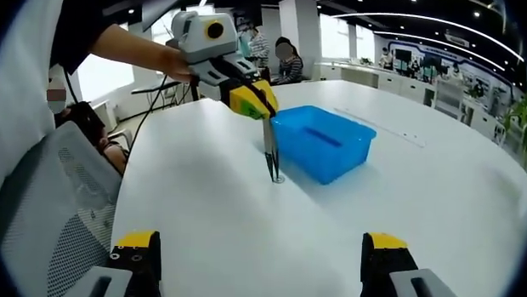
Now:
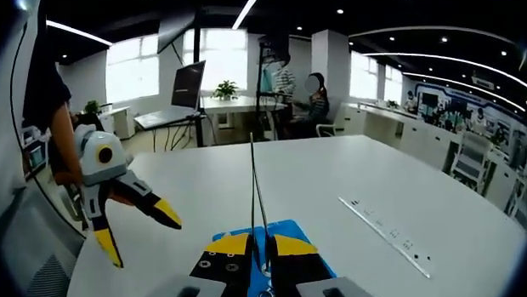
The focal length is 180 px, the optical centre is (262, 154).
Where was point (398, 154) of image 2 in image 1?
[376, 91]
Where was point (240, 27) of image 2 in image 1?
[206, 3]
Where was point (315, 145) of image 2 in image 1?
[304, 87]
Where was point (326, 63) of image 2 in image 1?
[296, 27]
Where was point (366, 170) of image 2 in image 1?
[351, 98]
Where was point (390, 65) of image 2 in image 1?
[360, 25]
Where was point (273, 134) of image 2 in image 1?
hidden
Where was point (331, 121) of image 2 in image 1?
[309, 78]
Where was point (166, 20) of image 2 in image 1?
[151, 0]
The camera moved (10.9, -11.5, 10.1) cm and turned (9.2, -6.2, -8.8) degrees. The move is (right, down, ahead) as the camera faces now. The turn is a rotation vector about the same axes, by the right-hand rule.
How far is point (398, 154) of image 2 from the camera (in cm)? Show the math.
Same point in image 1: (376, 91)
Lens distortion: too large to triangulate
Estimated depth ~ 67.3 cm
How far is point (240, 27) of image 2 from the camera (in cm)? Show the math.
Same point in image 1: (206, 3)
Lens distortion: too large to triangulate
Estimated depth ~ 363.2 cm
